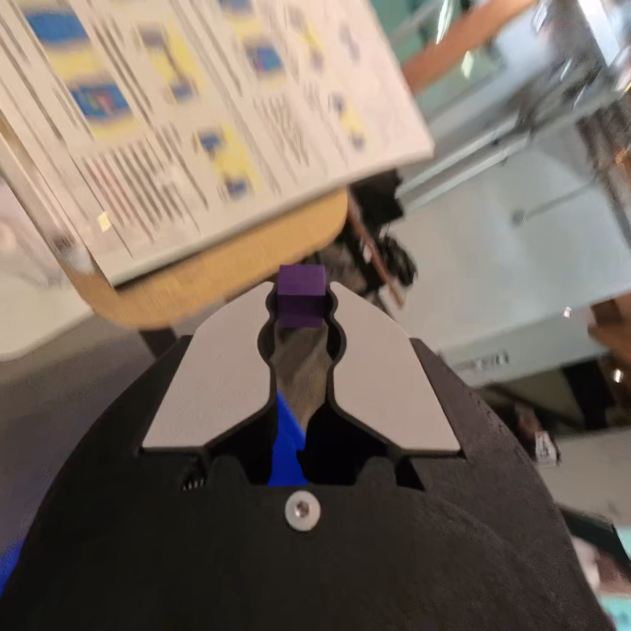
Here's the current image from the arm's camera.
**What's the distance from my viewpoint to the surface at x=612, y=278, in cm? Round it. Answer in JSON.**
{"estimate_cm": 373}

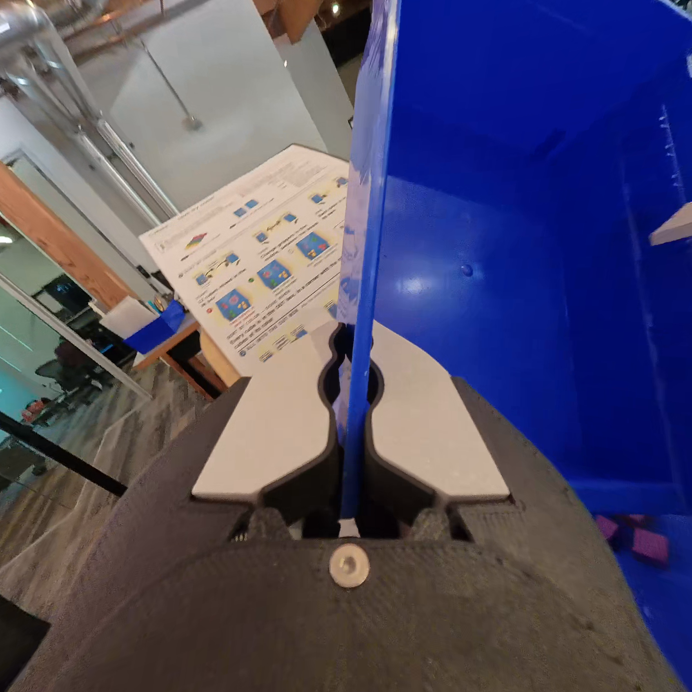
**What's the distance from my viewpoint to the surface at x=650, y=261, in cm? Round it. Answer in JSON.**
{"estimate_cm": 20}

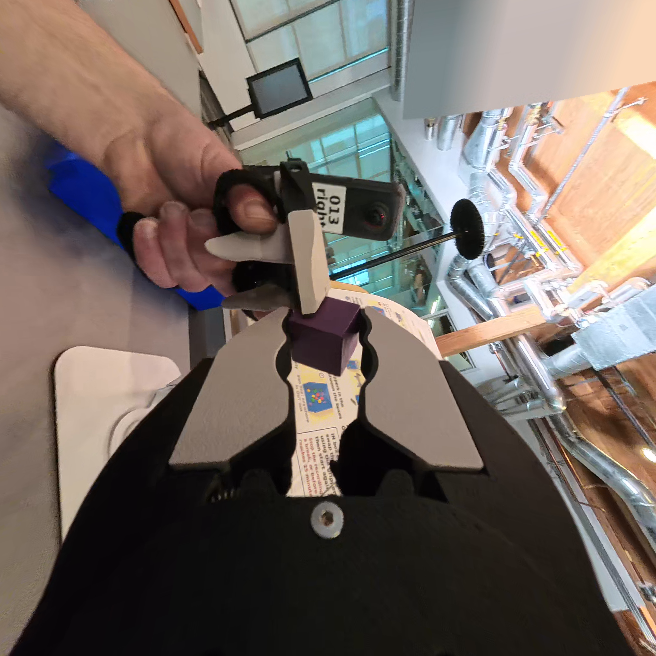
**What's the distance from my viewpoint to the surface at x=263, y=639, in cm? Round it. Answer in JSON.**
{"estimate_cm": 4}

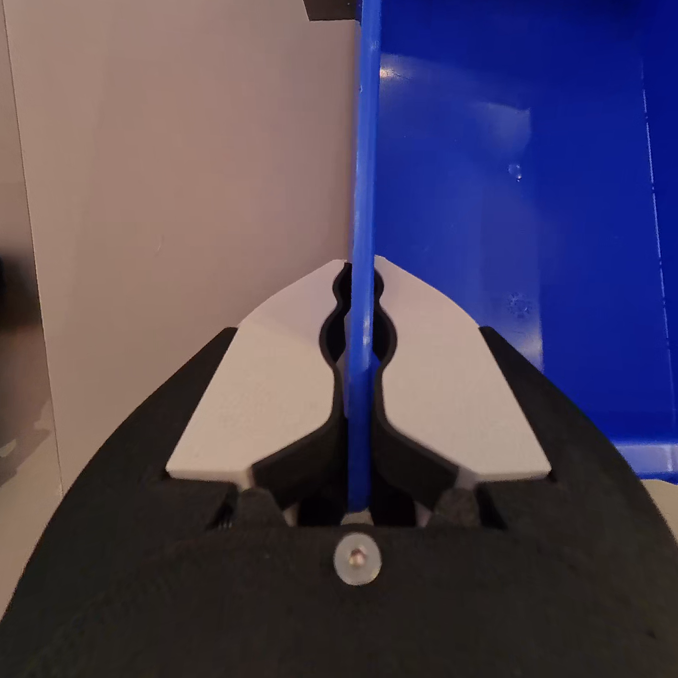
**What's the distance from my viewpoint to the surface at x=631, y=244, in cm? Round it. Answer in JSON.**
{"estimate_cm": 21}

